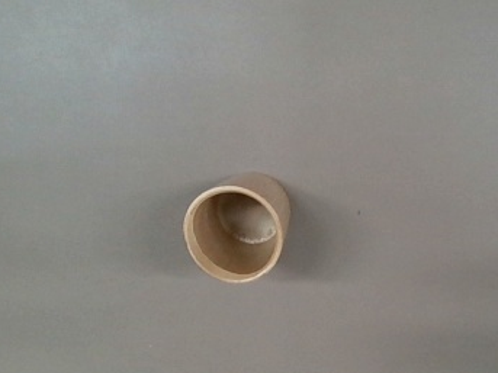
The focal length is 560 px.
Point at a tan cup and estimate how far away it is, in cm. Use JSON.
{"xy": [235, 224], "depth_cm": 56.5}
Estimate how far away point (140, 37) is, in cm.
54.2
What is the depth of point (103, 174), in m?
0.572
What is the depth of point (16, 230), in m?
0.587
